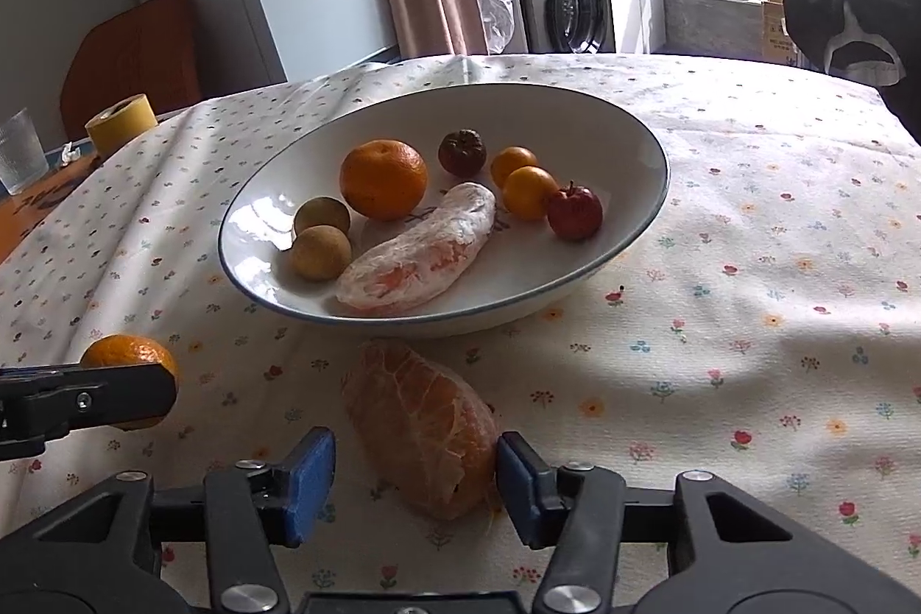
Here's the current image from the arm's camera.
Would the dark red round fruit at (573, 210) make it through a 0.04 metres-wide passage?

Yes

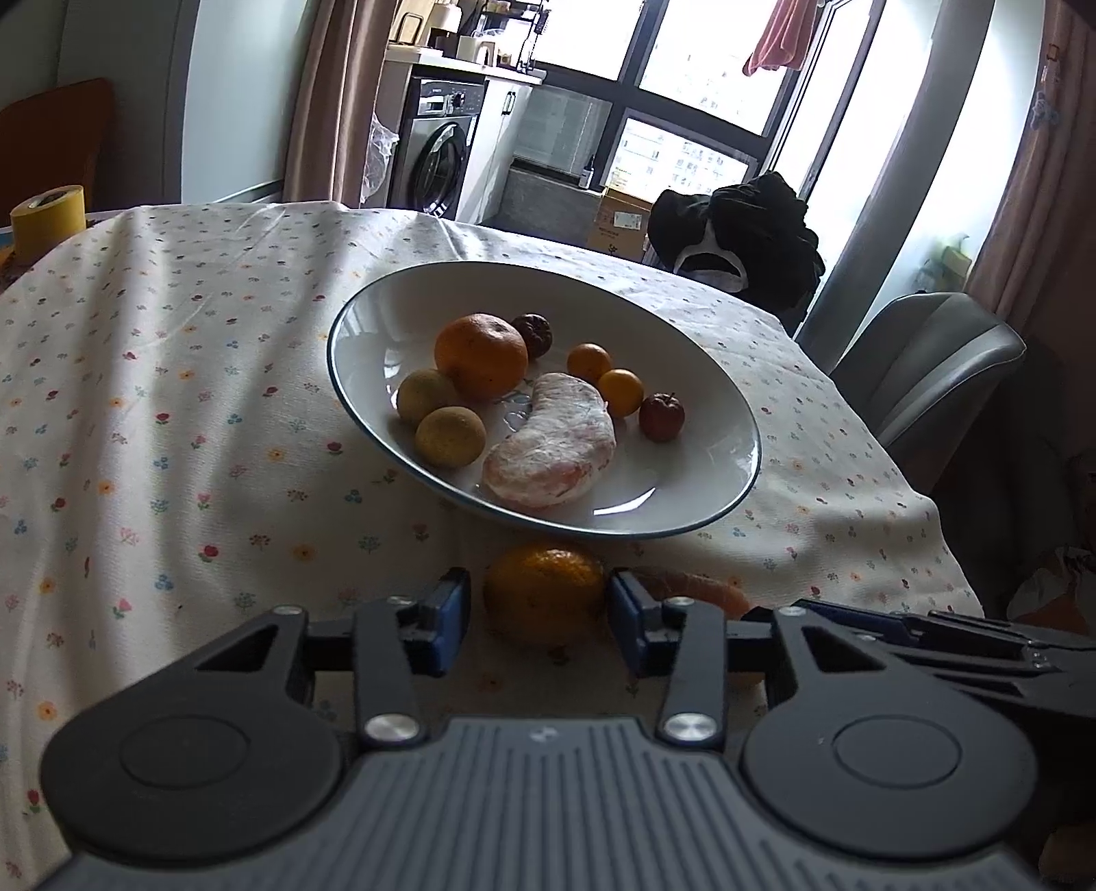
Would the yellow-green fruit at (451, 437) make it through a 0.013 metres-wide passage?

No

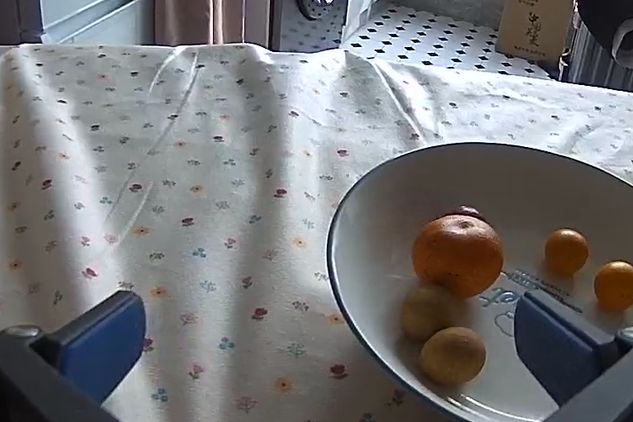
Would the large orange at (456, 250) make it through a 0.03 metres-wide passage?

No

